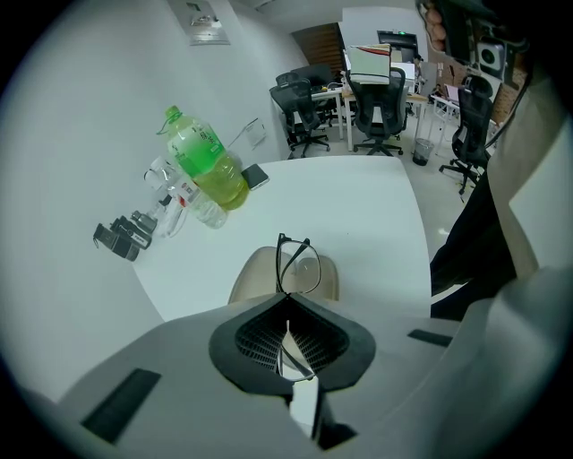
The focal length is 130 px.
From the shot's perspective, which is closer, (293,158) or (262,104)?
(262,104)

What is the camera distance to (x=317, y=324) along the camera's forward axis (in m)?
0.07

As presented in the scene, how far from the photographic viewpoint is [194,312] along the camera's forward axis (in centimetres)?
23.7

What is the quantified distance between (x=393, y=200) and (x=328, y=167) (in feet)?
0.64

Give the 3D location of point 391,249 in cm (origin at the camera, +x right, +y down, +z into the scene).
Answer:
(17.8, 3.7, 19.1)

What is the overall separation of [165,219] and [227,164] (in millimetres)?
434

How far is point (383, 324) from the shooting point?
14.0 centimetres

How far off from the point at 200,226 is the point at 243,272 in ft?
1.00

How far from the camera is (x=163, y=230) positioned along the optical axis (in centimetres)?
44.2

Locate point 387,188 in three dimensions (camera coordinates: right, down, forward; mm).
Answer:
(228, -88, 256)

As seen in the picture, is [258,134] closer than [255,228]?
No

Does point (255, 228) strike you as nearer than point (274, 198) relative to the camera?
Yes

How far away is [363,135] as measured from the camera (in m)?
1.68

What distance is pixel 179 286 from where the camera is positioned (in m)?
0.29

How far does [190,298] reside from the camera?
26.0cm

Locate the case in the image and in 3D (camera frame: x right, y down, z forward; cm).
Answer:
(252, 274), at (-5.1, 7.3, 19.7)

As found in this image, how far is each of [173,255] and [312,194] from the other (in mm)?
468

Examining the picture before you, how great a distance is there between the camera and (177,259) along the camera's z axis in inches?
13.64
